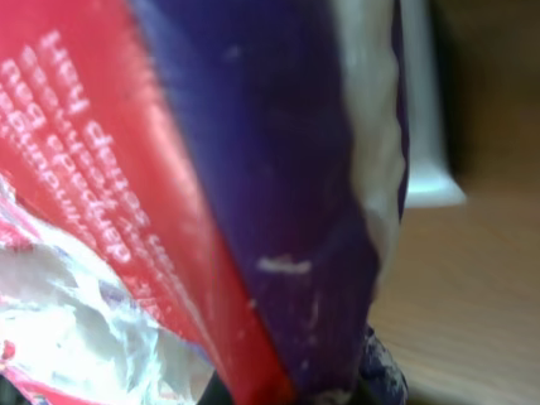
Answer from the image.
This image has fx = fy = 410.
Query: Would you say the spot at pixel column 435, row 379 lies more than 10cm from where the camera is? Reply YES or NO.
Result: YES
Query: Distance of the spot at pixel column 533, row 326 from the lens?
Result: 21.2cm
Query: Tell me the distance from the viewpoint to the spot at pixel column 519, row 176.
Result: 22.4cm
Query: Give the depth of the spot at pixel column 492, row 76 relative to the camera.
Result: 23.8cm
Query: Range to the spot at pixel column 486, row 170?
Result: 23.5cm
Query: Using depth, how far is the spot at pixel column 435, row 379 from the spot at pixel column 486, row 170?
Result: 12.6cm
